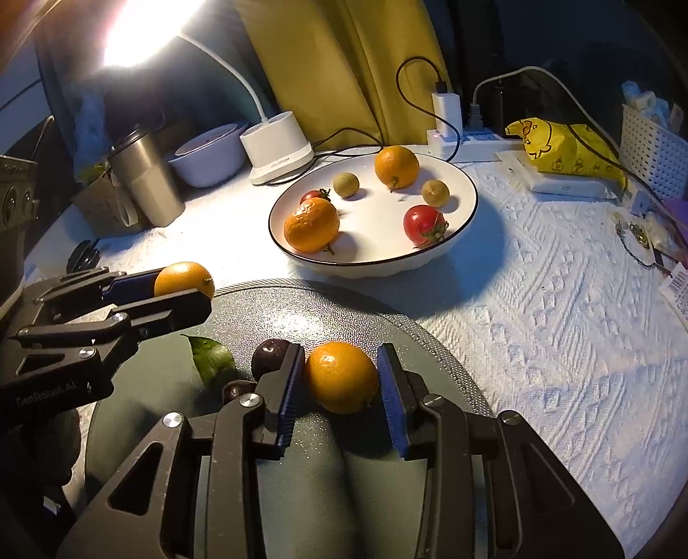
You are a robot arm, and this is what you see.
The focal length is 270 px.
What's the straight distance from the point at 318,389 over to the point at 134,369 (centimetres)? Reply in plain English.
Close to 18.6 cm.
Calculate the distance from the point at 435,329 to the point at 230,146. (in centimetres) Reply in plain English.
Roughly 39.2 cm in a straight line.
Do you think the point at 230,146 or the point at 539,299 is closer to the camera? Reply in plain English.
The nearer one is the point at 539,299.
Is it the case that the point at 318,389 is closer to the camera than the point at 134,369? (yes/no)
Yes
